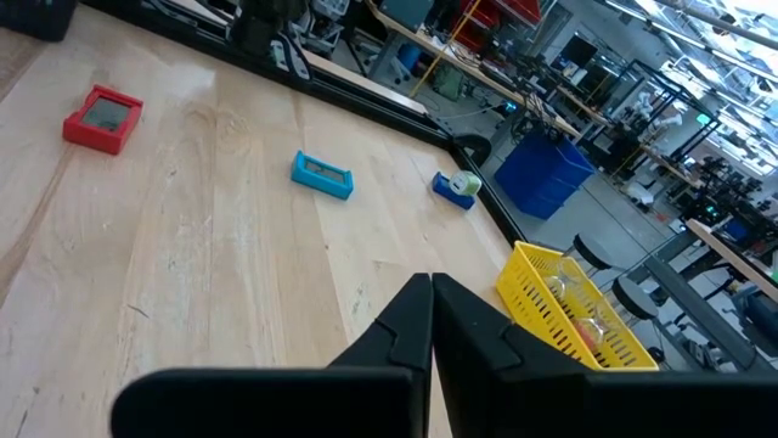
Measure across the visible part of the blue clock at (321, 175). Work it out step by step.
Physical size ~ 6.4 cm
Opposite edges: (293, 164), (353, 189)
Size in pixels = sqrt((353 - 293)**2 + (189 - 164)**2) = 65 px
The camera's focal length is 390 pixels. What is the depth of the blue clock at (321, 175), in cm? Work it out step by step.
Depth = focal length * physical size / size in pixels = 390 * 6.4 / 65 = 38.4 cm
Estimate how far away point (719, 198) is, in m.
4.071
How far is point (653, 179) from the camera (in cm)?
449.6
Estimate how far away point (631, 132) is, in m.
4.499
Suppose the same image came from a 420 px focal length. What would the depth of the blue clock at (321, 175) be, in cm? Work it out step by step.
Depth = focal length * physical size / size in pixels = 420 * 6.4 / 65 = 41.4 cm
